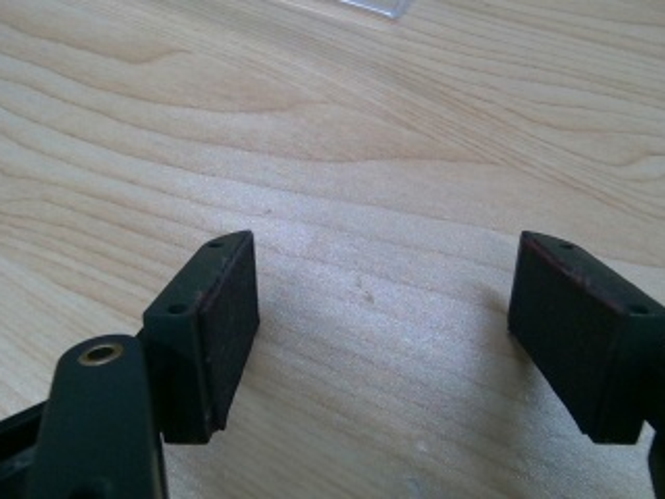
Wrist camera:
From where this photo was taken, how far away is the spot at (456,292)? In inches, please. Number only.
4.4
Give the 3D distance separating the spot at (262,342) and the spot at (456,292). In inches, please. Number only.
1.9
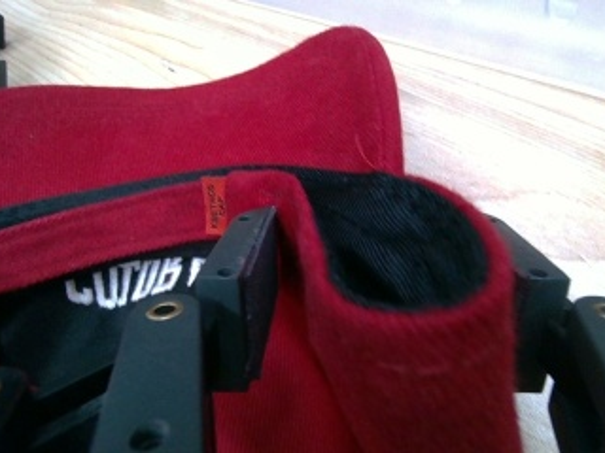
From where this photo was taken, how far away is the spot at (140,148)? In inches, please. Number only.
6.9
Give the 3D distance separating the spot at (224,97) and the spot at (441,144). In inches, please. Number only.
3.8
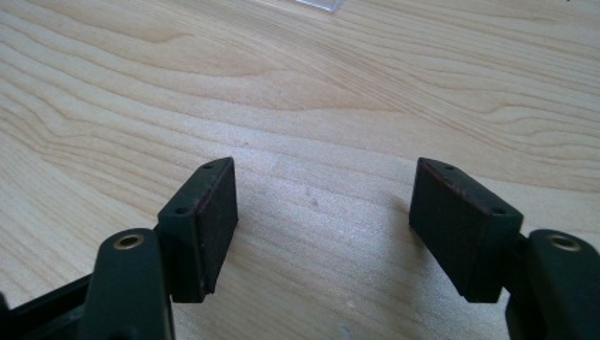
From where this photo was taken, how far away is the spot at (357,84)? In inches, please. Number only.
5.5
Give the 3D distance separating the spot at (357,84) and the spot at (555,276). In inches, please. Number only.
4.1
